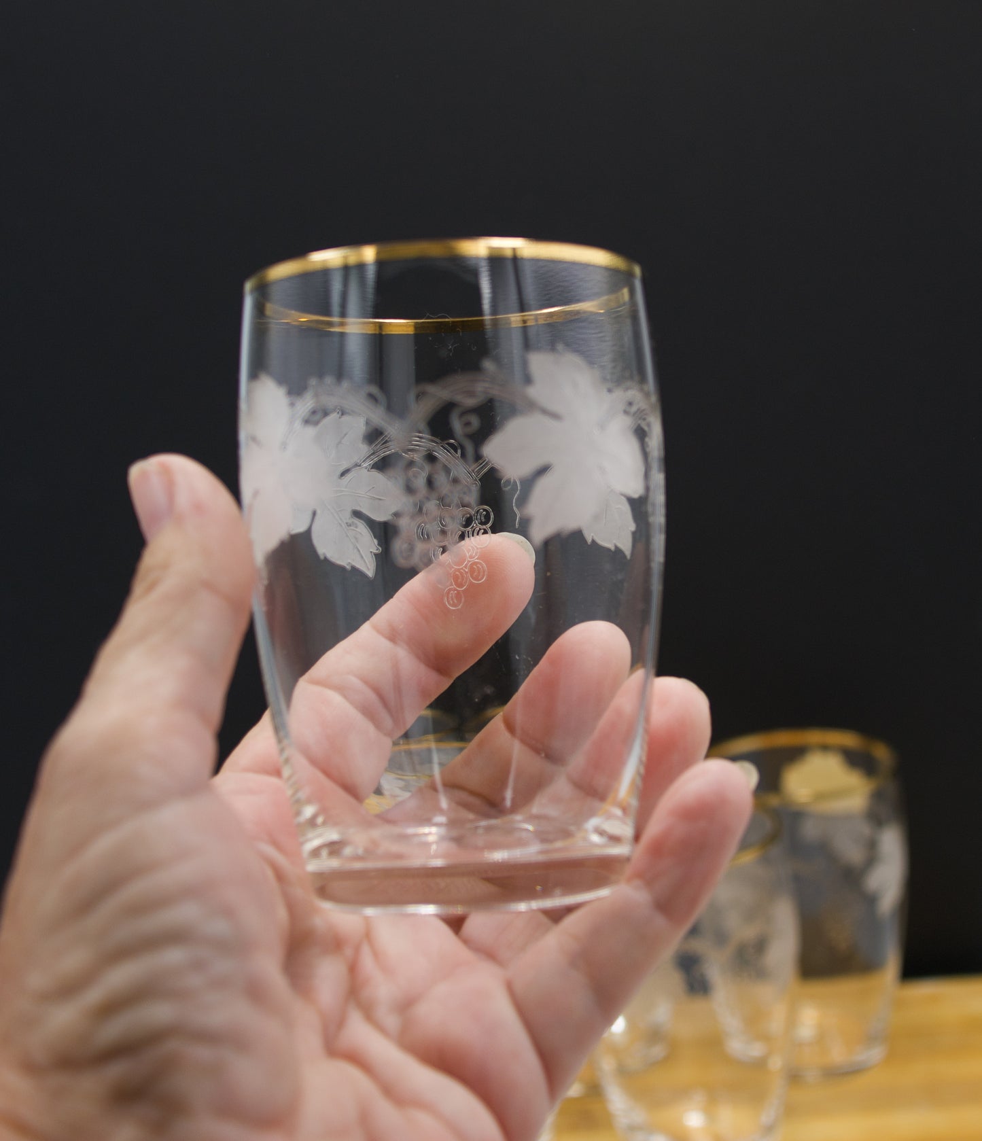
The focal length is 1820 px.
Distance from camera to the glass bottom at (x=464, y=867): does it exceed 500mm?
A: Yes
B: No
B: No
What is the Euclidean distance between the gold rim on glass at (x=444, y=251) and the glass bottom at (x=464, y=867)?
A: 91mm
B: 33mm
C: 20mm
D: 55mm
A: 91mm
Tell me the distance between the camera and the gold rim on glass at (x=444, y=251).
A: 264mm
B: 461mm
A: 264mm
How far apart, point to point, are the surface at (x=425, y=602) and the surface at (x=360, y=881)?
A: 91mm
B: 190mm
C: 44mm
C: 44mm
